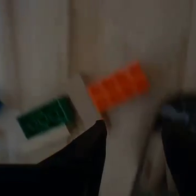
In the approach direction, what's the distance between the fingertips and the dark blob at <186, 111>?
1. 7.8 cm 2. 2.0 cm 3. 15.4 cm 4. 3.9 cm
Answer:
1
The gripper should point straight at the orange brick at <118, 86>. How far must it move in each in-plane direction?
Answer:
Left: 1.1 cm and up: 0.4 cm
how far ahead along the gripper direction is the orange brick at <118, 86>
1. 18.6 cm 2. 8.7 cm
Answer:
2
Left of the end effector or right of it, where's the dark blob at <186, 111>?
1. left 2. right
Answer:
2
